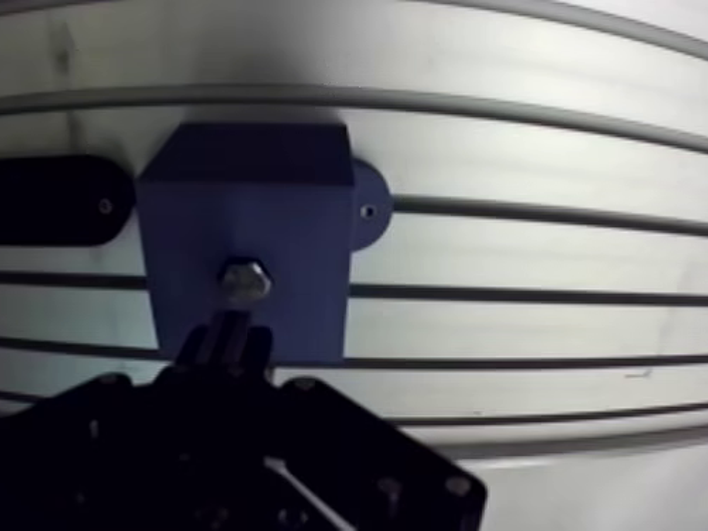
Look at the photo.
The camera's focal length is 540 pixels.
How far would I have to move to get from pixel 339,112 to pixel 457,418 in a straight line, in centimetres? Just about 21.2 centimetres.
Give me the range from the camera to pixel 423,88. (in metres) Around 0.226 metres.
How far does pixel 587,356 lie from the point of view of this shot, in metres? About 0.314 metres.
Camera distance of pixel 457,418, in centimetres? 34.0 centimetres from the camera.
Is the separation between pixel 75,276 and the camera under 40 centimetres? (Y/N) Y
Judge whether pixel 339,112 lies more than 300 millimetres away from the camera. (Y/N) N
